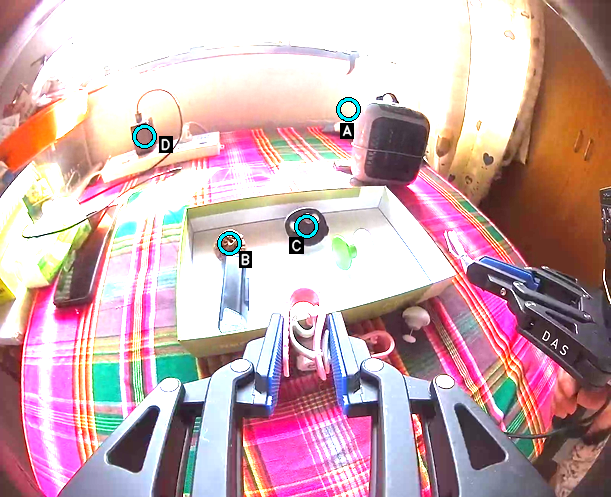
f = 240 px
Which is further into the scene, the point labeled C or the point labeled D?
point labeled D
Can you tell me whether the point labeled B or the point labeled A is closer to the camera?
point labeled B
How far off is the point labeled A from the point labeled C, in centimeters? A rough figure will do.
49
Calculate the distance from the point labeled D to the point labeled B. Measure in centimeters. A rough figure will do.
33
